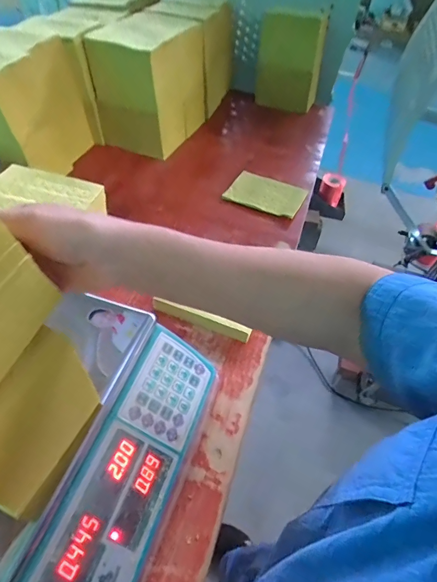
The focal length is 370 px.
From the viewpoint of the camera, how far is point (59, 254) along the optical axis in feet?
0.931

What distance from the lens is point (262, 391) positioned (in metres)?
1.289

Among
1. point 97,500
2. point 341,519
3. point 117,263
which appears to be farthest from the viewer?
point 97,500

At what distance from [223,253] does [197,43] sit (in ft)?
2.321

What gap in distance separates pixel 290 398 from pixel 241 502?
0.372 meters

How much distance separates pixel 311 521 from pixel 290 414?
1.065 metres

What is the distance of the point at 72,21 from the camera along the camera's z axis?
0.784 m

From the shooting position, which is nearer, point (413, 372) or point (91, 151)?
point (413, 372)

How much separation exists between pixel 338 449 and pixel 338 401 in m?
0.159

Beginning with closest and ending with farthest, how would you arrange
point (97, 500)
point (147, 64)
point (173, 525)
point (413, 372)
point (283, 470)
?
point (413, 372) → point (97, 500) → point (173, 525) → point (147, 64) → point (283, 470)

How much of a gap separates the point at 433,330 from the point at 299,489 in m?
1.157

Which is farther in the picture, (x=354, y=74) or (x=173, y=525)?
(x=354, y=74)

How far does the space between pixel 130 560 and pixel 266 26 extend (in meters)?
1.129

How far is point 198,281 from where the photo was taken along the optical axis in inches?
12.15

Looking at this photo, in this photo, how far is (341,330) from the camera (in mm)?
327

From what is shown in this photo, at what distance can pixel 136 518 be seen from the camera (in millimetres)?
373

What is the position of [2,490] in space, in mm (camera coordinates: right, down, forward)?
(-170, 157, 293)

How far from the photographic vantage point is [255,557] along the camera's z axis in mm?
651

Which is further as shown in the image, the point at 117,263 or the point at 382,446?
the point at 117,263

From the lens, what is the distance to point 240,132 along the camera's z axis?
0.968 metres

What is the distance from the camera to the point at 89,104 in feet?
2.677

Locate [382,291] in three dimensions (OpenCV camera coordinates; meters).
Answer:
(0.133, 0.000, 0.302)

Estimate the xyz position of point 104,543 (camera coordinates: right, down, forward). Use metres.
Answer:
(-0.108, 0.238, 0.351)
